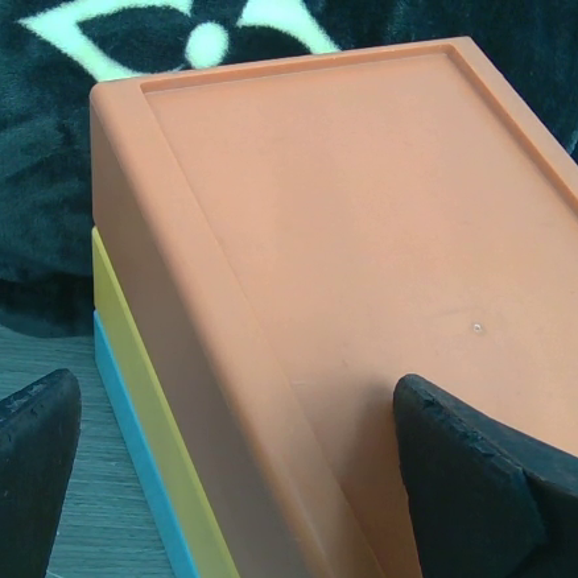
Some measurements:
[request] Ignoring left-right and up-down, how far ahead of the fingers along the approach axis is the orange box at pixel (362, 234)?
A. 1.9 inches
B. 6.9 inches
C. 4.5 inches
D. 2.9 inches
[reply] A.
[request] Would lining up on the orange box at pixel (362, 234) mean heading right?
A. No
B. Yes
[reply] B.
